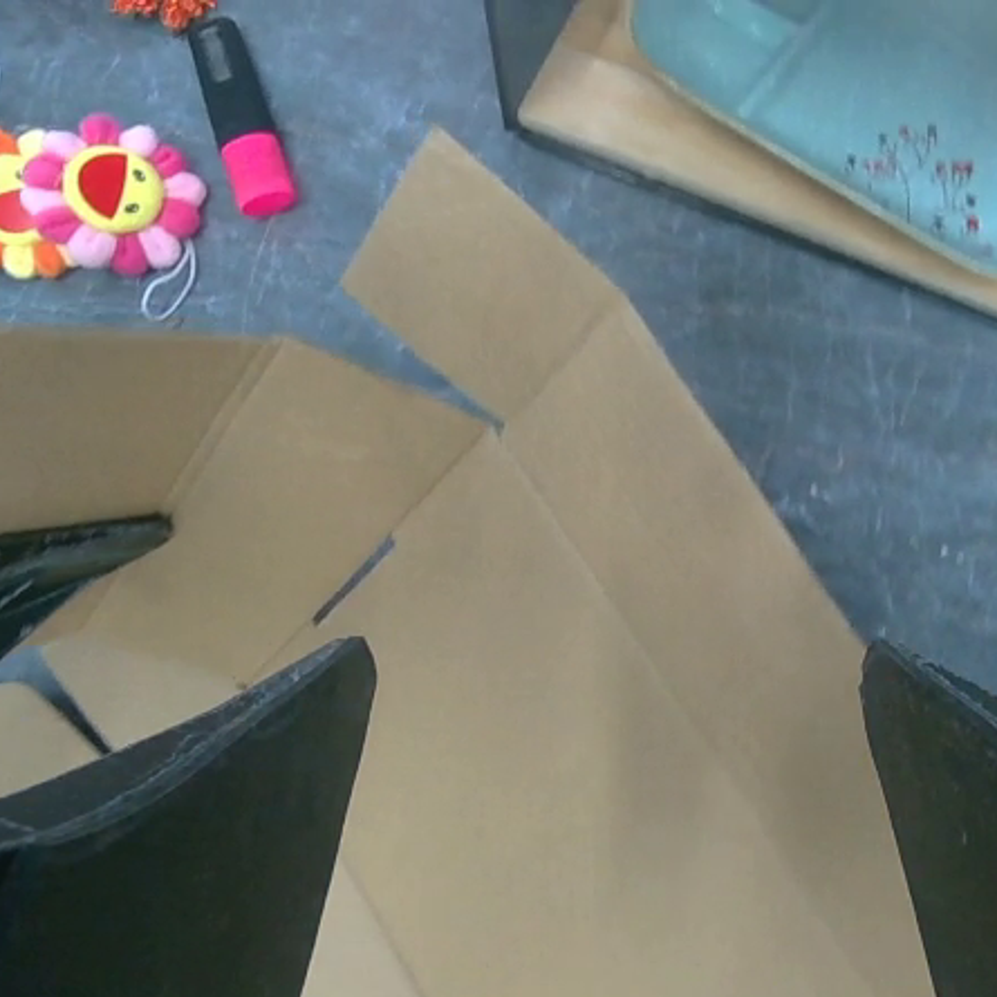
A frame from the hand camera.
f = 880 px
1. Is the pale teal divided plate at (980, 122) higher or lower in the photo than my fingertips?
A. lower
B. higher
B
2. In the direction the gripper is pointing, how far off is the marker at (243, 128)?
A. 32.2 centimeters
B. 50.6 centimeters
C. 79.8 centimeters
A
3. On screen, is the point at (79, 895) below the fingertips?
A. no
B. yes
B
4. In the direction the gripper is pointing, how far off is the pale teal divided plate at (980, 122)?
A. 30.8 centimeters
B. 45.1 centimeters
A
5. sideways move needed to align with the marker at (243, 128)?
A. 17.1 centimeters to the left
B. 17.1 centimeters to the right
A
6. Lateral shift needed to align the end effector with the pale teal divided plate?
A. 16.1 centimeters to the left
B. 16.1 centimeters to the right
B
